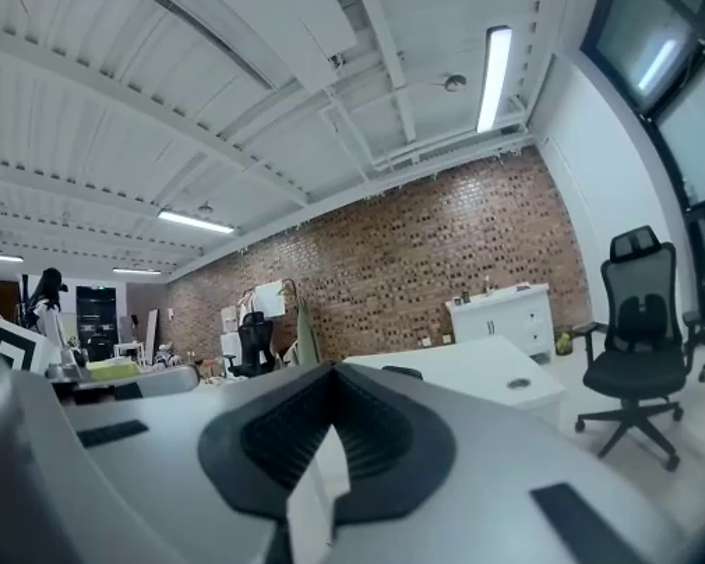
For this image, determine the depth of the point at 416,201. Measure in cm. Use a full sentence.
=> The camera is separated from the point at 416,201 by 255cm.
Which one is closer to the lens, the point at 264,344 or the point at 235,81, in this image? Use a full sentence.
=> Weighing the point at 264,344 against the point at 235,81 for camera distance, the nearer is the point at 235,81.
Checking: how far is the point at 263,158 from my camera right now (cm)? Use a full sentence.
=> The point at 263,158 appears at a camera distance of 209cm.
